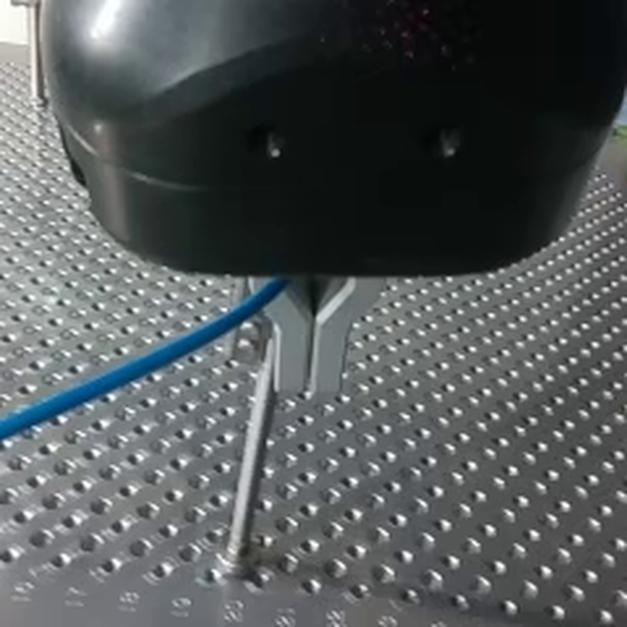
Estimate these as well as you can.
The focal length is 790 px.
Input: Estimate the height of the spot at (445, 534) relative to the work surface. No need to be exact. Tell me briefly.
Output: Its height is 0 mm.
